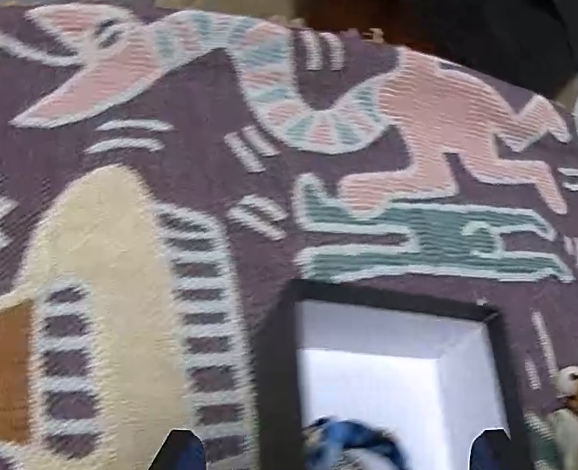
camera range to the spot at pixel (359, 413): 24.3 cm.
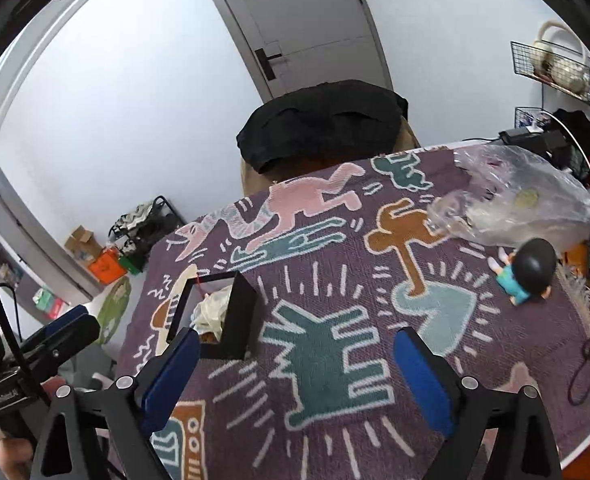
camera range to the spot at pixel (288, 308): 34.5 cm.
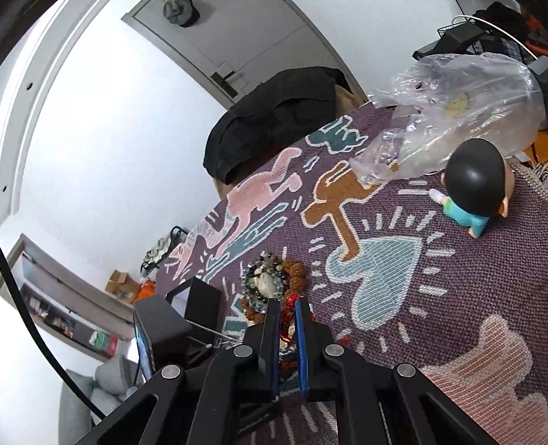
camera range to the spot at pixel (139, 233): 201.1 cm.
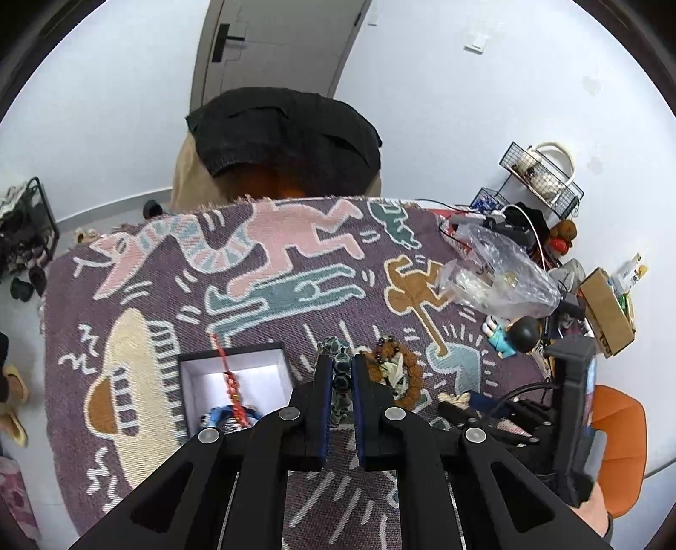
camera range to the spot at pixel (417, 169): 109.5 cm.
